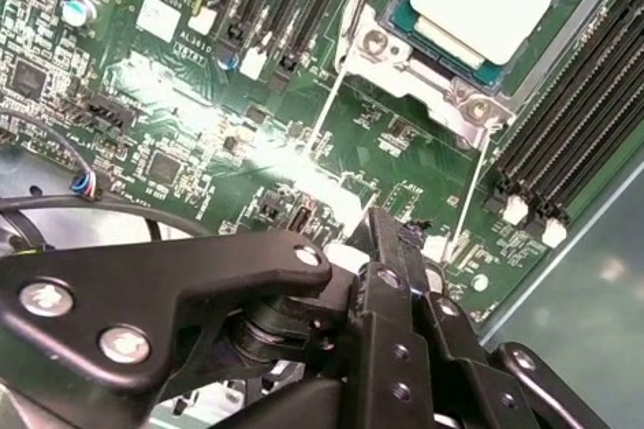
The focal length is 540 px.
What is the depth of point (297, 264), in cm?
11.0
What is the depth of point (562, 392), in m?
0.114
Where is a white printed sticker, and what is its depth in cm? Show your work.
Location: (157, 18)
Endpoints: (141, 10), (176, 27)
Span in pixels = sqrt((176 - 141)^2 + (27 - 10)^2) = 39 px
Real span: about 1.3 cm
Distance from the camera = focal length * real span / span in pixels = 540 * 1.3 / 39 = 18.0 cm
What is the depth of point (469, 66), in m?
0.197
